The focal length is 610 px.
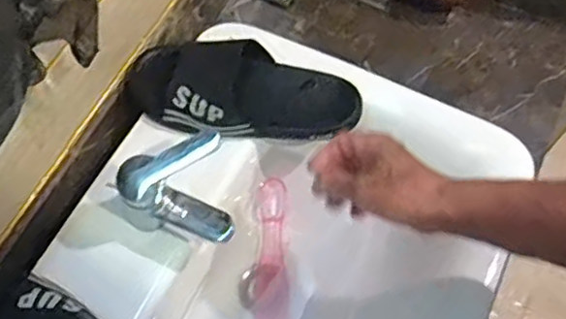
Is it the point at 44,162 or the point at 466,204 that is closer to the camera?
the point at 466,204

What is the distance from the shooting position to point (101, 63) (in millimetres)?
717

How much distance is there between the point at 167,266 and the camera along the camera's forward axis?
0.659m

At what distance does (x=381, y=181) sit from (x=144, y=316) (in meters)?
0.286

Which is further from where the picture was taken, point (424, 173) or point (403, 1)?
point (403, 1)

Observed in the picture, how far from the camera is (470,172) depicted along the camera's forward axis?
28.87 inches

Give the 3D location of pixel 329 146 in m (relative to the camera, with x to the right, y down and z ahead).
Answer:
(0.045, -0.012, 0.595)

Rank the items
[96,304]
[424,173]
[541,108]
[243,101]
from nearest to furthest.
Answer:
1. [424,173]
2. [96,304]
3. [243,101]
4. [541,108]

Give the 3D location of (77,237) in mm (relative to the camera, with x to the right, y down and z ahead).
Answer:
(-224, 84, 675)

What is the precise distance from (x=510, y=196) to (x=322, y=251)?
0.324 m

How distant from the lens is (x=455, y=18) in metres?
0.925

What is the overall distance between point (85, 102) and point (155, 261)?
0.210 metres

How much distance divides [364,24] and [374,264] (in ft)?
1.213

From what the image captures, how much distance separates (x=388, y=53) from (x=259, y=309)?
0.415m

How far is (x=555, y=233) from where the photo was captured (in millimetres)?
472

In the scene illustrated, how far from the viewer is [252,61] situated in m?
0.722

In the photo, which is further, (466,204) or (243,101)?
(243,101)

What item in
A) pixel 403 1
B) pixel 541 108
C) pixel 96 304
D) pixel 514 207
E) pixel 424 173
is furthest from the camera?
pixel 403 1

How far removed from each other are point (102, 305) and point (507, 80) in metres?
0.629

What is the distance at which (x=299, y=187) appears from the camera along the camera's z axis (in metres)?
0.777

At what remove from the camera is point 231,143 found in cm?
71.0

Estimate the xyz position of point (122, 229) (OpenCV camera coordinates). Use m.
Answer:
(-0.175, 0.076, 0.677)

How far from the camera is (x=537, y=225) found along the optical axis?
1.563ft
